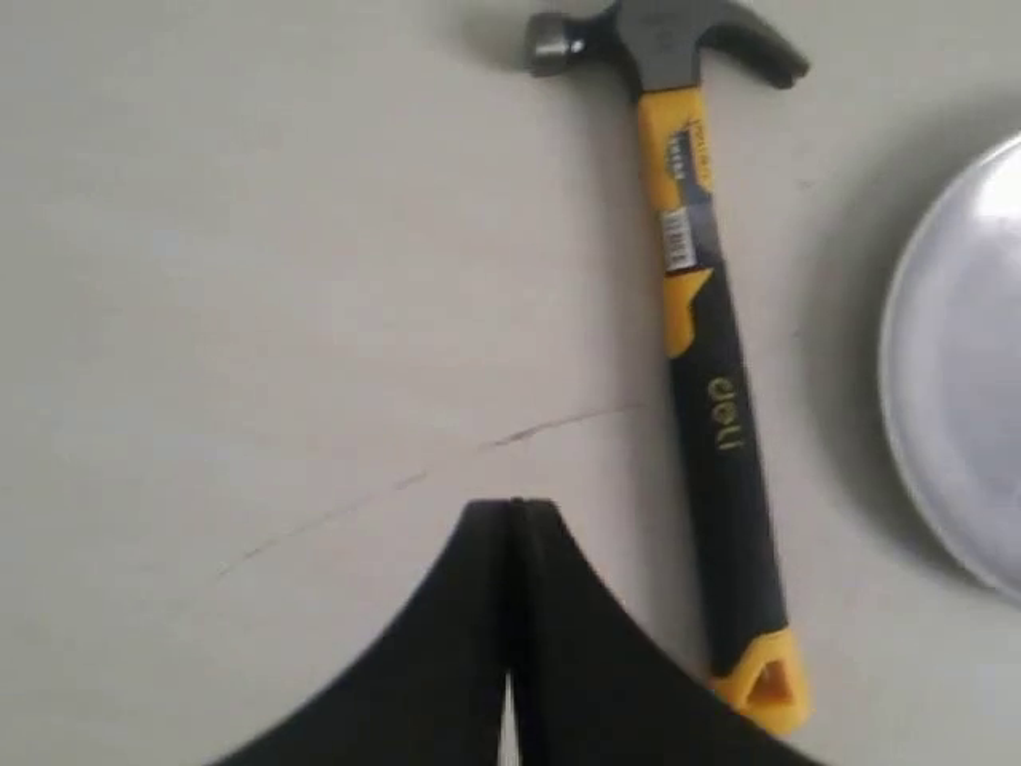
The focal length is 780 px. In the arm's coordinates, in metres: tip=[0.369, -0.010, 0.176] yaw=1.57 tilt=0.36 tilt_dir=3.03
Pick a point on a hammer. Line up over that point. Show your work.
Hammer: pixel (654, 39)
Spot straight below the gripper: (490, 427)
Gap right in the picture ≈ 0.062 m
Gap up in the picture ≈ 0.151 m
Picture right, in the arm's axes = (cos(yaw), sin(yaw)) = (cos(1.57), sin(1.57)) = (0.001, 1.000)
Picture up, in the arm's axes = (-sin(yaw), cos(yaw)) = (-1.000, 0.001)
Move = gap right × picture right + gap up × picture up = 0.062 × (0.001, 1.000) + 0.151 × (-1.000, 0.001) = (-0.151, 0.062) m
New position = tip + move = (0.369, -0.010) + (-0.151, 0.062) = (0.218, 0.052) m
Length of the move = √((-0.151)² + 0.062²) = 0.163 m
Lined up before the move (within 0.02 m)? 0.163 ≥ 0.02, so no
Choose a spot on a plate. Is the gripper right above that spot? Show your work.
Plate: pixel (951, 319)
Spot straight below the gripper: (490, 427)
Gap right in the picture ≈ 0.181 m
Gap up in the picture ≈ 0.043 m
Picture right, in the arm's axes = (cos(yaw), sin(yaw)) = (cos(1.57), sin(1.57)) = (0.001, 1.000)
Picture up, in the arm's axes = (-sin(yaw), cos(yaw)) = (-1.000, 0.001)
Move = gap right × picture right + gap up × picture up = 0.181 × (0.001, 1.000) + 0.043 × (-1.000, 0.001) = (-0.043, 0.181) m
New position = tip + move = (0.369, -0.010) + (-0.043, 0.181) = (0.326, 0.171) m
Length of the move = √((-0.043)² + 0.181²) = 0.186 m
Lined up (within 0.02 m)? 0.186 ≥ 0.02, so no
